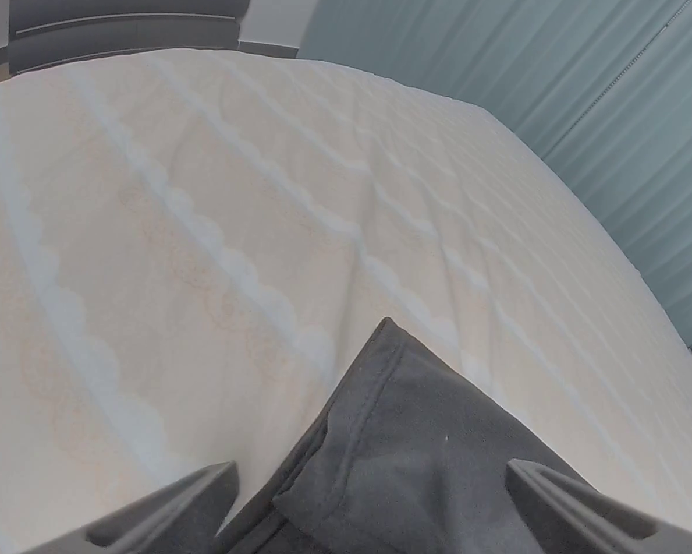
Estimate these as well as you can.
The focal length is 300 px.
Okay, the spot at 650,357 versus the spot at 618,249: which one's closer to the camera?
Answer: the spot at 650,357
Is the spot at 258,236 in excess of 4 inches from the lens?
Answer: yes
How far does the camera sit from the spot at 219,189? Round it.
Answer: 7 inches
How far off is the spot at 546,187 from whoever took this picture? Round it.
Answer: 27 inches
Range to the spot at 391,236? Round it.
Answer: 9 inches
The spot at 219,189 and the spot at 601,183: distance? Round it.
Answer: 64 inches
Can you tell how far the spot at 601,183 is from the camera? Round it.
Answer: 44 inches
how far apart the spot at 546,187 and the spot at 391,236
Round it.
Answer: 28 inches
